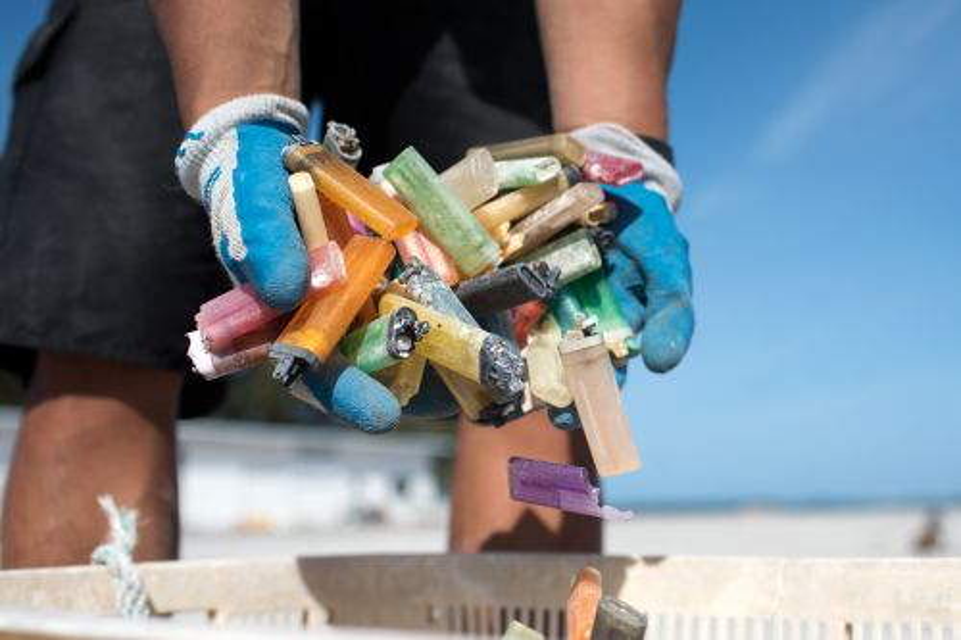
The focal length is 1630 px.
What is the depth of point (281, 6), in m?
0.860
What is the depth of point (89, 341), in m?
1.014
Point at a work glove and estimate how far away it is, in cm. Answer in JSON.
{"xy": [268, 229], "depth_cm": 74.1}
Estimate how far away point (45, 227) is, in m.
1.041
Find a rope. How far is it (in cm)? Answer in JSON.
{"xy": [122, 560], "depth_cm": 92.0}
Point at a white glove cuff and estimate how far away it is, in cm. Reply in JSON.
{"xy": [225, 123], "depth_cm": 79.8}
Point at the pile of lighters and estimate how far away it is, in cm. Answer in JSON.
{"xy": [450, 285], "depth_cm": 81.2}
